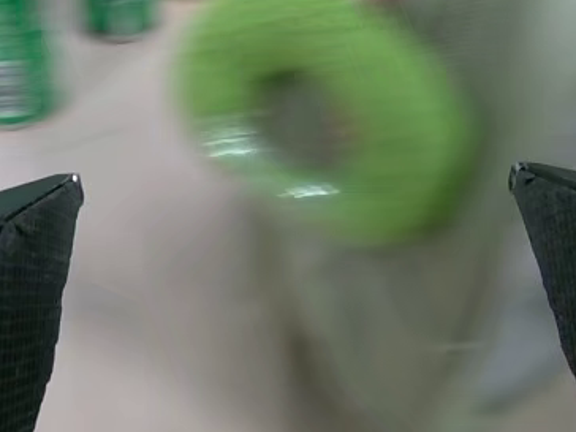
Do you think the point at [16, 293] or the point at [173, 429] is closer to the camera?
point at [16, 293]
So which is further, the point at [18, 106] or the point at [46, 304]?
point at [18, 106]
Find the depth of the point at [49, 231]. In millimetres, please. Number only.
87
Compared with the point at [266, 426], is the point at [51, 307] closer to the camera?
Yes.
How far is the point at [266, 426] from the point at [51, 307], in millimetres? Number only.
142
